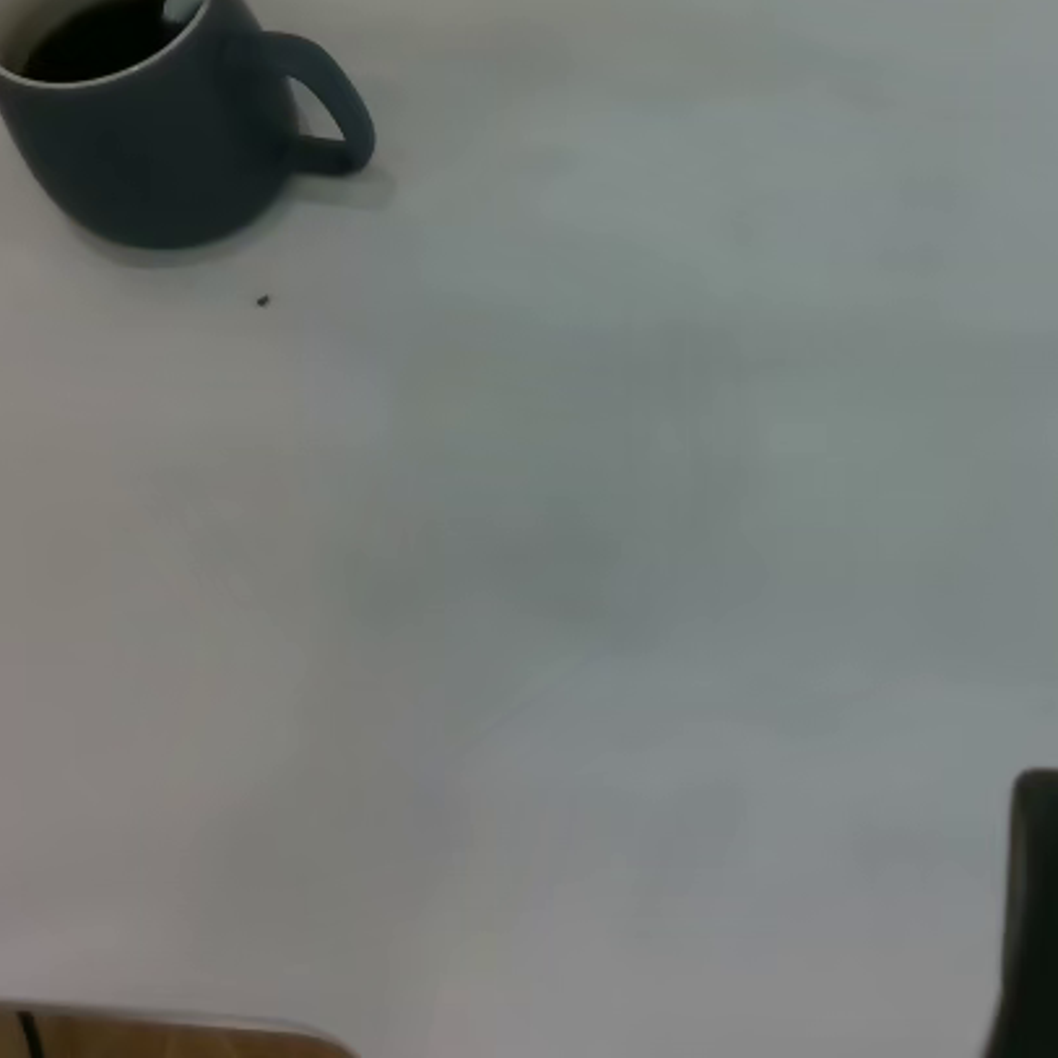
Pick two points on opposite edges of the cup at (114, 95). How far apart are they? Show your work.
Actual span ≈ 9.2 cm
Edge pixels: (16, 145), (257, 24)
Span in pixels = sqrt((257 - 16)^2 + (145 - 24)^2) = 270 px
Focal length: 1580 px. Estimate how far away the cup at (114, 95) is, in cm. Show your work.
Distance = focal length * actual span / span in pixels = 1580 * 9.2 / 270 = 53.8 cm
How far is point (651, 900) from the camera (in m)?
0.460
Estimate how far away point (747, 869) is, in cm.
46.4
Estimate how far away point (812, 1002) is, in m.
0.446
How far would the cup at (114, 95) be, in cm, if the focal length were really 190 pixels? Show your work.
Distance = focal length * actual span / span in pixels = 190 * 9.2 / 270 = 6.5 cm
